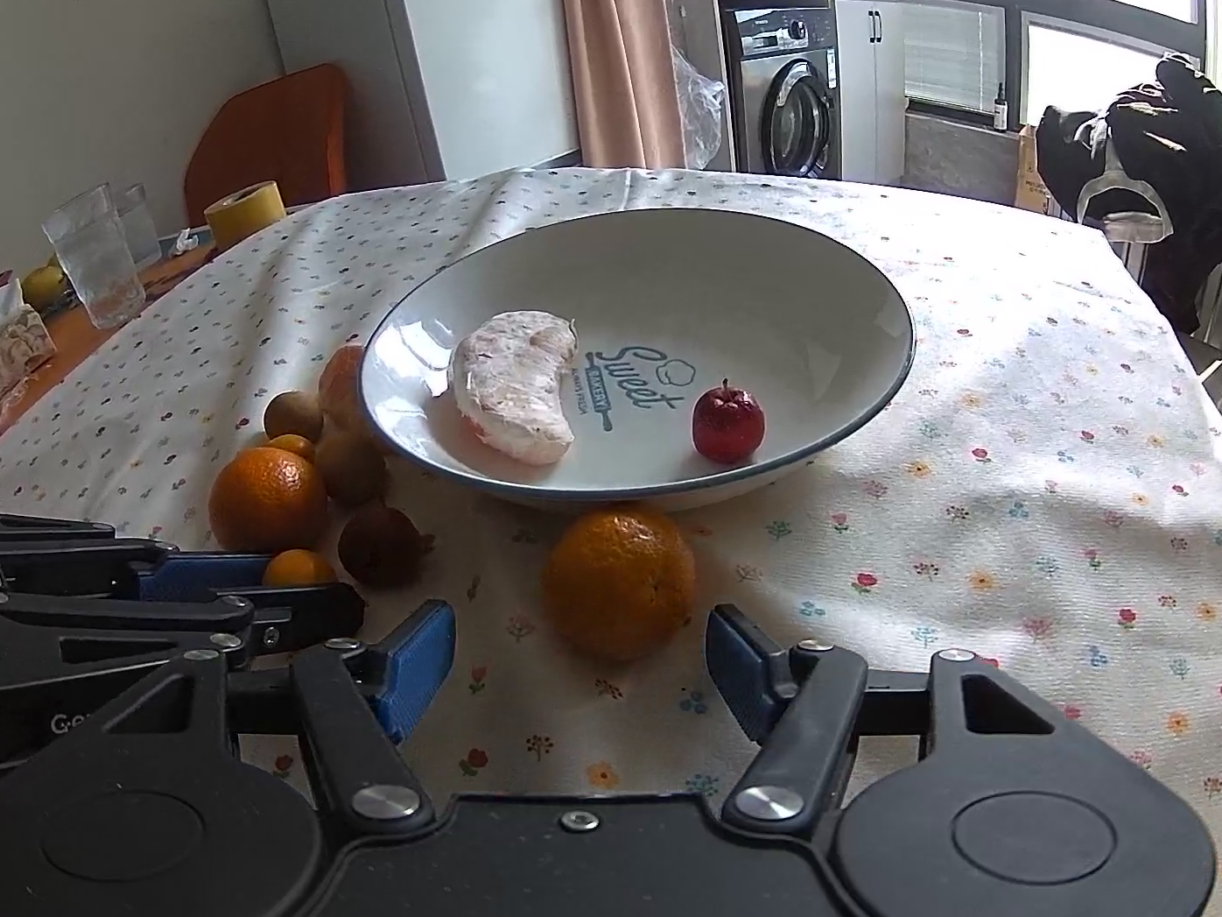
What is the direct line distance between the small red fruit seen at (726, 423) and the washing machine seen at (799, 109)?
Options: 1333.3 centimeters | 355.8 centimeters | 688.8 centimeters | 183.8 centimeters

183.8 centimeters

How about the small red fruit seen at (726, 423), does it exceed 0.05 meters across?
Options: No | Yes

No

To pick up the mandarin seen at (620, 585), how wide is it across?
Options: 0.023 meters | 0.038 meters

0.038 meters

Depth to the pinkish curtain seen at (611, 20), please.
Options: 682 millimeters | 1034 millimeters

1034 millimeters

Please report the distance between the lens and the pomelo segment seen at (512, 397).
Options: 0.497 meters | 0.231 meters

0.231 meters

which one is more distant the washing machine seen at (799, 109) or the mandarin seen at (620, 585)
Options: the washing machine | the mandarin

the washing machine

